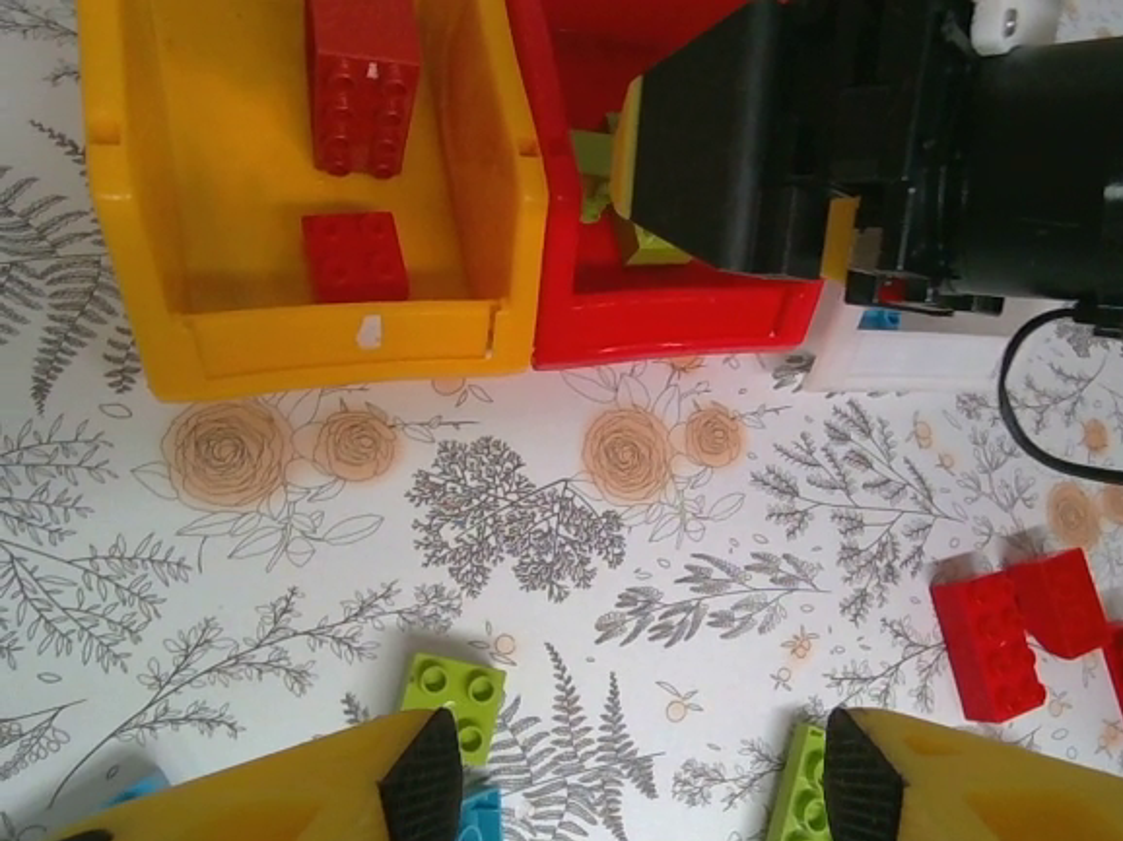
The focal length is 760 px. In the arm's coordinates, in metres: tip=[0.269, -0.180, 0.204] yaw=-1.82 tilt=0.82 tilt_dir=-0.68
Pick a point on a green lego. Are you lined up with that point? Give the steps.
Green lego: pixel (442, 680)
Spot straight below the gripper: (420, 706)
Gap right in the image ≈ 0.003 m
Gap up in the image ≈ 0.009 m
Image right, in the arm's axes = (cos(yaw), sin(yaw)) = (cos(-1.82), sin(-1.82)) = (-0.247, -0.969)
Image up, in the arm's axes = (-sin(yaw), cos(yaw)) = (0.969, -0.247)
Move = gap right × image right + gap up × image up = 0.003 × (-0.247, -0.969) + 0.009 × (0.969, -0.247) = (0.008, -0.005) m
New position = tip + move = (0.269, -0.180) + (0.008, -0.005) = (0.277, -0.185) m
Distance to move = √(0.008² + (-0.005)²) = 0.009 m
Lined up (within 0.02 m)? 0.009 < 0.02, so yes
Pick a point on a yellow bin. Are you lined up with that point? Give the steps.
Yellow bin: pixel (204, 179)
Spot straight below the gripper: (420, 706)
Gap right in the image ≈ -0.088 m
Gap up in the image ≈ 0.184 m
Image right, in the arm's axes = (cos(yaw), sin(yaw)) = (cos(-1.82), sin(-1.82)) = (-0.247, -0.969)
Image up, in the arm's axes = (-sin(yaw), cos(yaw)) = (0.969, -0.247)
Move = gap right × image right + gap up × image up = -0.088 × (-0.247, -0.969) + 0.184 × (0.969, -0.247) = (0.200, 0.040) m
New position = tip + move = (0.269, -0.180) + (0.200, 0.040) = (0.469, -0.140) m
Distance to move = √(0.200² + 0.040²) = 0.204 m
Lined up (within 0.02 m)? 0.204 ≥ 0.02, so no
